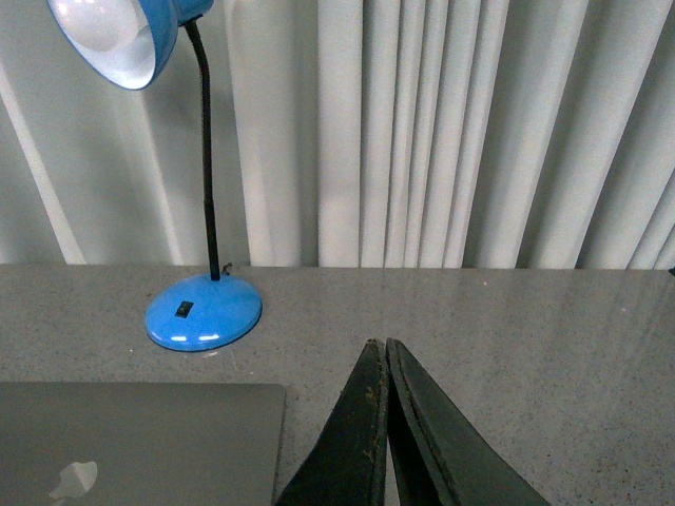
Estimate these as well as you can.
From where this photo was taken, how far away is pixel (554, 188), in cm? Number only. 58.1
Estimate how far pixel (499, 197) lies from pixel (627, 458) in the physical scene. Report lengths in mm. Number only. 341
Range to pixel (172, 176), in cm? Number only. 55.0
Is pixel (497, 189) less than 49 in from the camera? yes
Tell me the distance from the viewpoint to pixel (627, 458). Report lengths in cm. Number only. 35.6
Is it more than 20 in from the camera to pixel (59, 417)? no
